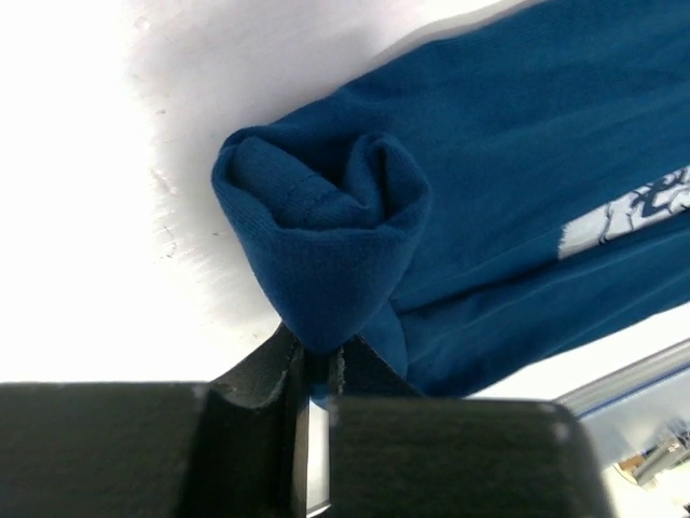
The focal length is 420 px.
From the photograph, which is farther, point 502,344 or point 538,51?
point 502,344

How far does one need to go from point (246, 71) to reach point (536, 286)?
0.499 feet

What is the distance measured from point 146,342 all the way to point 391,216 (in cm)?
10.4

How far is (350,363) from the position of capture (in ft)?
0.298

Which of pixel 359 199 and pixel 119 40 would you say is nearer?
pixel 119 40

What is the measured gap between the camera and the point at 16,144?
0.093 metres

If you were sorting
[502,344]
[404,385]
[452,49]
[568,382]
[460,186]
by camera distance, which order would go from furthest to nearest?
[568,382] > [502,344] > [460,186] > [452,49] > [404,385]

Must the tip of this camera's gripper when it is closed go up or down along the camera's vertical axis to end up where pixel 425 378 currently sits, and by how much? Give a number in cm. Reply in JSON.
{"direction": "down", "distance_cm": 4.3}

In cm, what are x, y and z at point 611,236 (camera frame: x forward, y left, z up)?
(19.1, -12.3, 1.1)

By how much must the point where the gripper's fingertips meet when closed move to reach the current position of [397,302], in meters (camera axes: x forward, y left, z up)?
(0.019, -0.027, 0.001)

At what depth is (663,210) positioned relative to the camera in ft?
0.618

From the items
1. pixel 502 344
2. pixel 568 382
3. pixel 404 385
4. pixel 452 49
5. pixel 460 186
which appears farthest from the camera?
pixel 568 382

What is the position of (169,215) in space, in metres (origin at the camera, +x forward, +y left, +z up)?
(0.118, 0.049, 0.013)

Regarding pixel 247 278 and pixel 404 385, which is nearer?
pixel 404 385

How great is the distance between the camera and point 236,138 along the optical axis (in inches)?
4.11

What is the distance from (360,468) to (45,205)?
0.362ft

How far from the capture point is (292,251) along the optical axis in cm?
9.5

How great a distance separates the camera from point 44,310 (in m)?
0.129

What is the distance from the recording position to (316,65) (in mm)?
100

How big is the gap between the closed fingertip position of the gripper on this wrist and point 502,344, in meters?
0.119

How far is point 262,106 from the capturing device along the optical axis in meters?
0.103

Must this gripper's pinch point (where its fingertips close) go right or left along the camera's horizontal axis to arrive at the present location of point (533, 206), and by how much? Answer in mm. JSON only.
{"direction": "right", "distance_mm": 76}

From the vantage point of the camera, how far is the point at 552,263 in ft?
0.626

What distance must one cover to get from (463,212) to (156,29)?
0.339ft

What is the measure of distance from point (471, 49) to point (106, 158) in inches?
3.72

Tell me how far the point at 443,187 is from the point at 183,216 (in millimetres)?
79

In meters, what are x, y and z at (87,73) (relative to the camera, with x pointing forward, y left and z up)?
(0.087, 0.053, 0.039)
